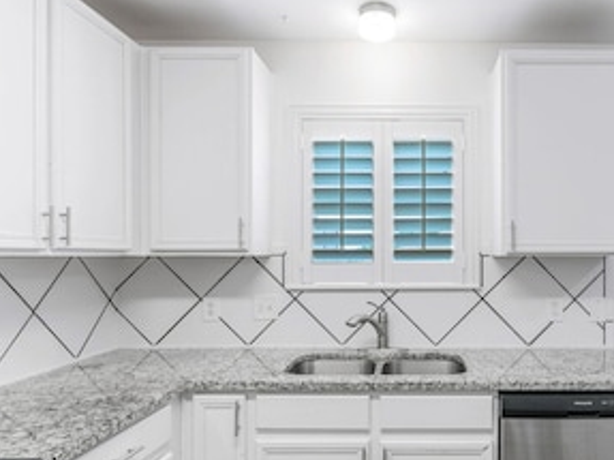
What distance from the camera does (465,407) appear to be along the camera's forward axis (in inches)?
85.5

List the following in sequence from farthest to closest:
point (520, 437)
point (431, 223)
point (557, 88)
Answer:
point (431, 223)
point (557, 88)
point (520, 437)

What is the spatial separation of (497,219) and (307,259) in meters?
0.94

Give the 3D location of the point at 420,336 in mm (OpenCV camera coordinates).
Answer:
(559, 521, 2911)

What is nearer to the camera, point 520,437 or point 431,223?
point 520,437

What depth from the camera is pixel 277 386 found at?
2.28 meters

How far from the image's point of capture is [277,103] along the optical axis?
10.1 feet

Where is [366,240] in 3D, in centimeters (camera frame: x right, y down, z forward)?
(31, 6, 297)

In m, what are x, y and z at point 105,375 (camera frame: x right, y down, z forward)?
(-0.73, 0.56, 2.50)

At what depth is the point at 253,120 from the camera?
2.74 metres

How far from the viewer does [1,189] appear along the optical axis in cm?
186

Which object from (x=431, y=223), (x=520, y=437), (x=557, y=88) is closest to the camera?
(x=520, y=437)

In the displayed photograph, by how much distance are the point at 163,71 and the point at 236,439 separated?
153cm

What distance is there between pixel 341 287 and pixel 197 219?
74 centimetres

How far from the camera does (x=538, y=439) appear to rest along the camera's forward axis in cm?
209

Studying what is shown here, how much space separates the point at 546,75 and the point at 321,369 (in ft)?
5.41

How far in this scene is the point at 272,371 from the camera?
8.06 feet

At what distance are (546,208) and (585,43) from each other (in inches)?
38.3

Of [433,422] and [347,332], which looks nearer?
[433,422]

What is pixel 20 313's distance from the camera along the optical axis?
97.6 inches

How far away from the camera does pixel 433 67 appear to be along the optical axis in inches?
117

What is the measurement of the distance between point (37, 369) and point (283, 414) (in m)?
0.96
